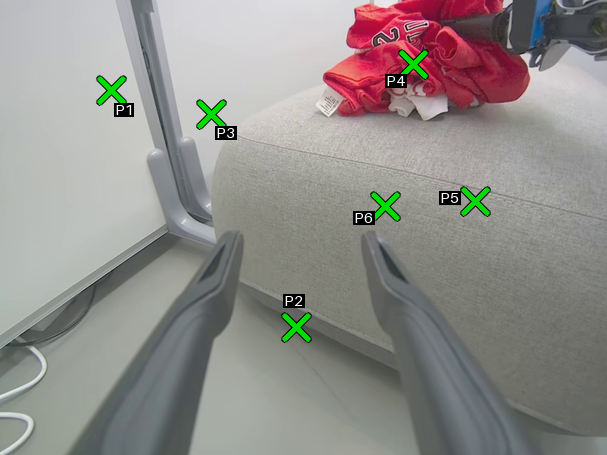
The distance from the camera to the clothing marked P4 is 29 centimetres.
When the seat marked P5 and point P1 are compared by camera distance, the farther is point P1.
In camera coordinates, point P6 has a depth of 30 centimetres.
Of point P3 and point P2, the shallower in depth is point P2.
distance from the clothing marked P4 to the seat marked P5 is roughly 15 centimetres
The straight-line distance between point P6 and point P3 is 55 centimetres.
